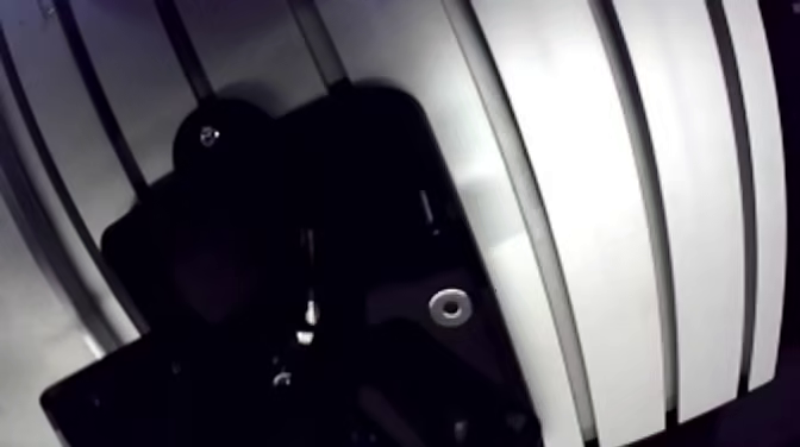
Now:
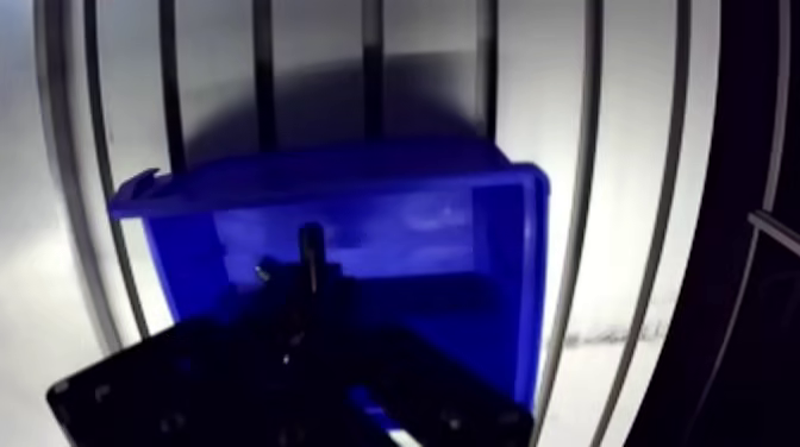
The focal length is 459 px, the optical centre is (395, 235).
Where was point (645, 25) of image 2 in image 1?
out of view
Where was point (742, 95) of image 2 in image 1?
out of view
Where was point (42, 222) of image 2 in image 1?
out of view
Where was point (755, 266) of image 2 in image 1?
out of view
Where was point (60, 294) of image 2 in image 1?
out of view
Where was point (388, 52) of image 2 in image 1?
out of view
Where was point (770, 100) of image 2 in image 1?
out of view
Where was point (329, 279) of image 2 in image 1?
moved
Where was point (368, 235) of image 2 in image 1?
out of view
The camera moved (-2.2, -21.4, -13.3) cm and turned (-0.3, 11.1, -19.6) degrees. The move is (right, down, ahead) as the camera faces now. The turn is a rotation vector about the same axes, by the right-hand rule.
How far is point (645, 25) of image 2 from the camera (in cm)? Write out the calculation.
Same point in image 1: out of view, so can't triangulate
Estimated depth ≈ 17.5 cm
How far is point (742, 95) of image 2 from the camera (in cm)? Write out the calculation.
Same point in image 1: out of view, so can't triangulate
Estimated depth ≈ 104.0 cm
